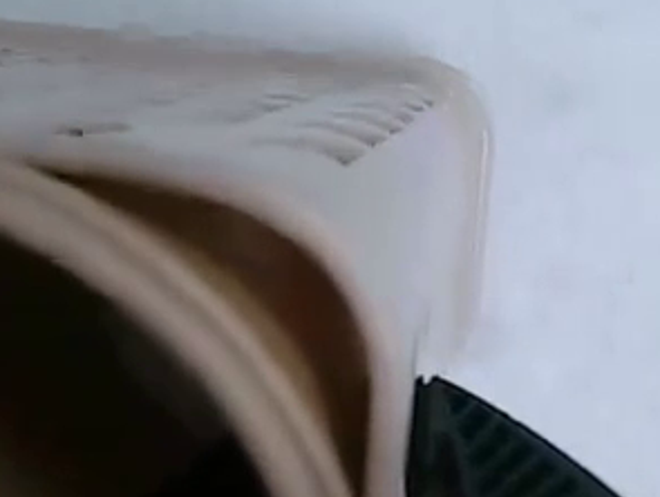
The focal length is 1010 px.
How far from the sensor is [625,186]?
0.791ft

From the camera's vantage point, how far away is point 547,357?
247 mm

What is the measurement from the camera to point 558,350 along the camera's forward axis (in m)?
0.25

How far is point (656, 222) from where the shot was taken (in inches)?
9.45

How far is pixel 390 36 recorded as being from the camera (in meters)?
0.25

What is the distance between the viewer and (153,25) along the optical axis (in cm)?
26.3

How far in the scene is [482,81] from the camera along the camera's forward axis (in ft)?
0.81

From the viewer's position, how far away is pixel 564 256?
24.5 cm

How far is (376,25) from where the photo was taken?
0.25m
